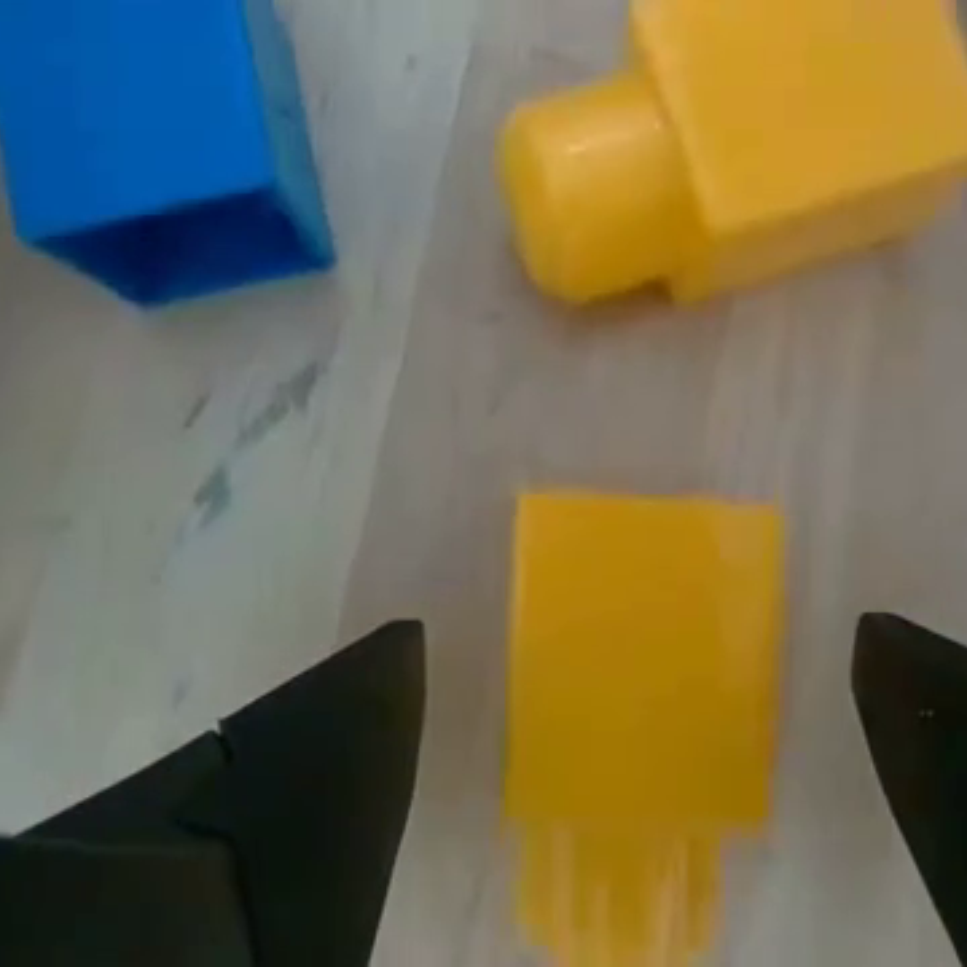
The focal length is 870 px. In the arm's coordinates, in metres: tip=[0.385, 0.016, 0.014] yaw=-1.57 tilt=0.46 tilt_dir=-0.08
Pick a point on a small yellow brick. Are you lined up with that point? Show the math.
Small yellow brick: at (643, 680)
Spot straight below the gripper: (635, 644)
Gap right in the picture ~ -0.001 m
Gap up in the picture ~ -0.003 m
Picture right, in the arm's axes = (cos(yaw), sin(yaw)) = (cos(-1.57), sin(-1.57)) = (0.001, -1.000)
Picture up, in the arm's axes = (-sin(yaw), cos(yaw)) = (1.000, 0.001)
Move = gap right * picture right + gap up * picture up = -0.001 * (0.001, -1.000) + (-0.003) * (1.000, 0.001) = (-0.003, 0.001) m
New position = tip + move = (0.385, 0.016) + (-0.003, 0.001) = (0.382, 0.017) m
Distance to move = sqrt((-0.003)**2 + 0.001**2) = 0.003 m
Lined up (within 0.02 m)? 0.003 < 0.02, so yes
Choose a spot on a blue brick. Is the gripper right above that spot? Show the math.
Blue brick: at (151, 135)
Spot straight below the gripper: (635, 644)
Gap right in the picture ~ -0.056 m
Gap up in the picture ~ 0.058 m
Picture right, in the arm's axes = (cos(yaw), sin(yaw)) = (cos(-1.57), sin(-1.57)) = (0.001, -1.000)
Picture up, in the arm's axes = (-sin(yaw), cos(yaw)) = (1.000, 0.001)
Move = gap right * picture right + gap up * picture up = -0.056 * (0.001, -1.000) + 0.058 * (1.000, 0.001) = (0.058, 0.056) m
New position = tip + move = (0.385, 0.016) + (0.058, 0.056) = (0.443, 0.072) m
Distance to move = sqrt(0.058**2 + 0.056**2) = 0.081 m
Lined up (within 0.02 m)? 0.081 >= 0.02, so no
